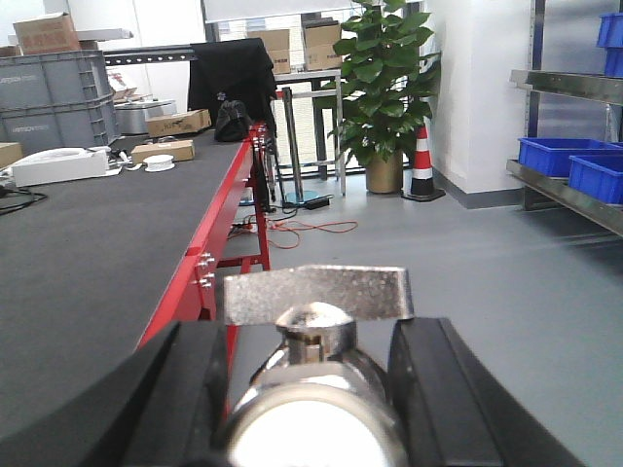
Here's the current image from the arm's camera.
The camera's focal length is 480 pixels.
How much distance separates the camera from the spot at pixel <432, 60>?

About 324 cm.

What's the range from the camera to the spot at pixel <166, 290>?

I'd estimate 83 cm.

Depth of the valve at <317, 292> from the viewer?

The valve at <317, 292> sits about 13 cm away.

